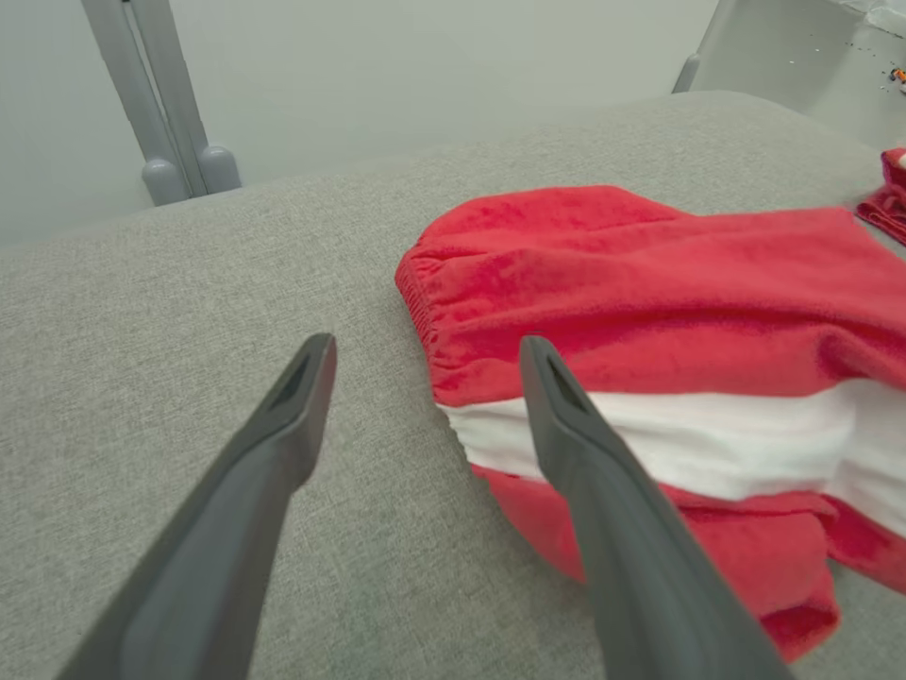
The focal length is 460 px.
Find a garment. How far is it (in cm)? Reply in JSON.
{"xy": [776, 362], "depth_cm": 11.2}
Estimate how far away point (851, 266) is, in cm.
12.5
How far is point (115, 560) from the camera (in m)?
0.143
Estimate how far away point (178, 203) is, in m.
0.311
